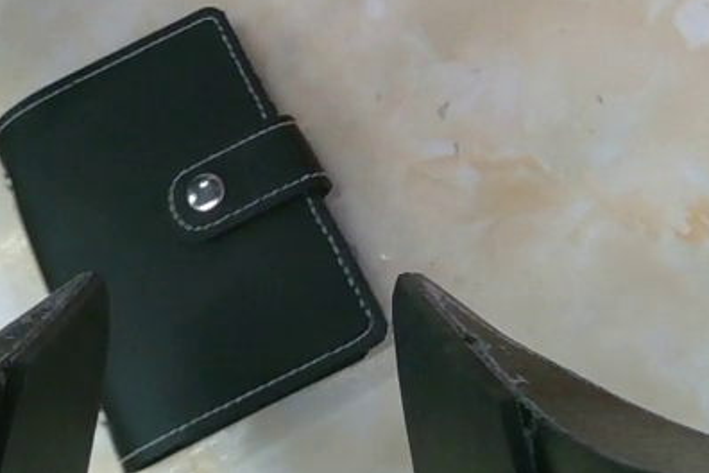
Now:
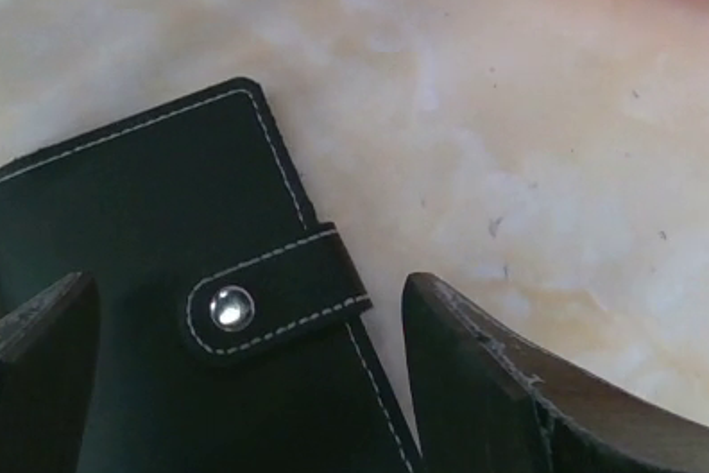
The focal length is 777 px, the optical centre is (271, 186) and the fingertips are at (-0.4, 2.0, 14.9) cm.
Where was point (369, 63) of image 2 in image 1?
out of view
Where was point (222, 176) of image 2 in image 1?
[195, 88]
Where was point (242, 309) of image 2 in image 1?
[214, 191]
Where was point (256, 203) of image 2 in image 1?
[225, 106]
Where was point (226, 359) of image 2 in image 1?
[203, 234]
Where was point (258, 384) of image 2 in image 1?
[232, 253]
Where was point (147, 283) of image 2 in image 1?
[138, 182]
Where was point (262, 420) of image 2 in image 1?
[238, 283]
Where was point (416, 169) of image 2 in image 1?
[370, 69]
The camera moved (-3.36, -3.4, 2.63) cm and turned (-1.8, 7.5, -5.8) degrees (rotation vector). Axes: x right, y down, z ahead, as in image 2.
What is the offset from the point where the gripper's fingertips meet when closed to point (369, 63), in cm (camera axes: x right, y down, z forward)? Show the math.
In image 1: out of view, so can't triangulate
Estimated depth ~ 20.1 cm
Right of the camera = (x - centre x) * depth / focal length = (369 - 271) * 20.1 / 777 = 2.5 cm
Down from the camera = (y - centre y) * depth / focal length = (63 - 186) * 20.1 / 777 = -3.2 cm
Offset = (right, down, depth) - fingertips = (2.5, -3.2, 20.1) - (-0.4, 2.0, 14.9) = (2.9, -5.2, 5.2) cm
Between the fingers? no
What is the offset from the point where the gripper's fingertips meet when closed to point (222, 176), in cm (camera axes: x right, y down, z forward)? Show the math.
In image 1: (195, 88)
Lens distortion: small
With the camera's turn undone = (195, 88) rotated by (1.8, -7.5, 5.8) degrees = (102, 48)
Disparity in y = 48 - 176 = -128 px
Pixels from centre = 48 - 186 = -138 px
Depth = (focal length * move down - pixels from centre * move ahead) / disparity = (777 * (-3.4) - (-138) * 2.63) / (-128) = (-2641.8 - (-362.94)) / (-128) = -2278.86 / (-128) = 17.8 cm
Right of the camera = (x - centre x) * depth / focal length = (222 - 271) * 17.8 / 777 = -1.1 cm
Down from the camera = (y - centre y) * depth / focal length = (176 - 186) * 17.8 / 777 = -0.2 cm
Offset = (right, down, depth) - fingertips = (-1.1, -0.2, 17.8) - (-0.4, 2.0, 14.9) = (-0.7, -2.2, 2.9) cm
Between the fingers? no
